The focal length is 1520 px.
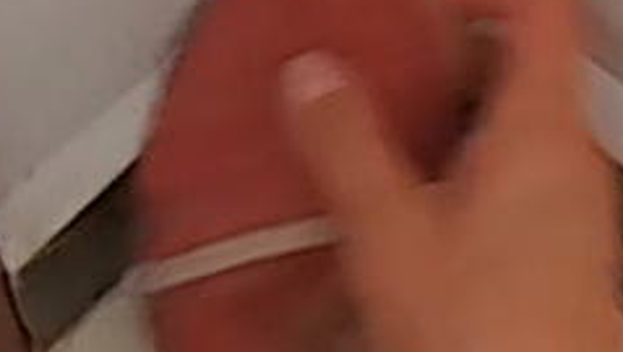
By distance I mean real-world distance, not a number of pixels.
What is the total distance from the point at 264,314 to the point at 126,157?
0.059 meters

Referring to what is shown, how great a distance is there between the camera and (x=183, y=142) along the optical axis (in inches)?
16.05

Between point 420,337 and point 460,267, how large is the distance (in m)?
0.018

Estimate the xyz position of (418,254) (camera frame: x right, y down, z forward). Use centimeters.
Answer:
(2.4, 1.8, 34.4)

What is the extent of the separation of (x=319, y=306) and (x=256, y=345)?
2.6 centimetres

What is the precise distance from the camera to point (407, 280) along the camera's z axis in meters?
0.343

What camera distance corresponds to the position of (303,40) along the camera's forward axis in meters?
0.387

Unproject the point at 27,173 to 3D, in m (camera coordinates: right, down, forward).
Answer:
(-0.074, -0.001, 0.402)

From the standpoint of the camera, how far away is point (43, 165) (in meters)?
0.405

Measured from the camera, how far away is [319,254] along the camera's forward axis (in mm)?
377

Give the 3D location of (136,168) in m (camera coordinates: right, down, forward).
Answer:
(-0.047, -0.002, 0.414)

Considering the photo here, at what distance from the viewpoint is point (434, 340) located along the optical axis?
337mm

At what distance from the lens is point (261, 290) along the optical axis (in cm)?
38.9

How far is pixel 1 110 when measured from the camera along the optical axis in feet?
1.257

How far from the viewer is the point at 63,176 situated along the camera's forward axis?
1.333 ft
